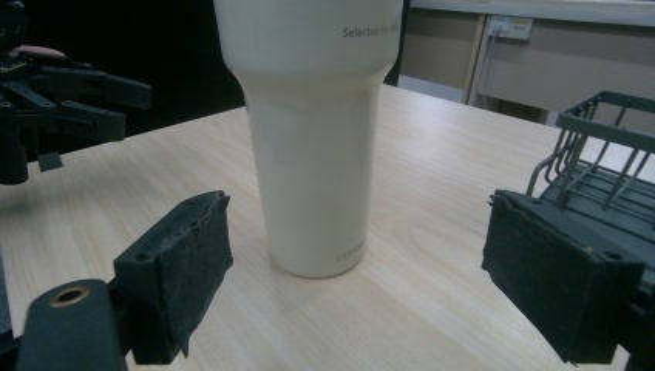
Q: What's the distance to the spot at pixel <306, 198> from the camera position?
A: ~20.0 cm
Q: The spot at pixel <379, 108> or the spot at pixel <161, 204>: which one is nearer the camera?
A: the spot at pixel <161, 204>
Q: What's the camera's distance to the spot at pixel <383, 289>?
A: ~23.1 cm
Q: For this image, determine the depth of the spot at pixel <257, 33>.
A: ~14.8 cm
Q: What's the depth of the spot at pixel <383, 331> in this frame?
A: ~20.5 cm
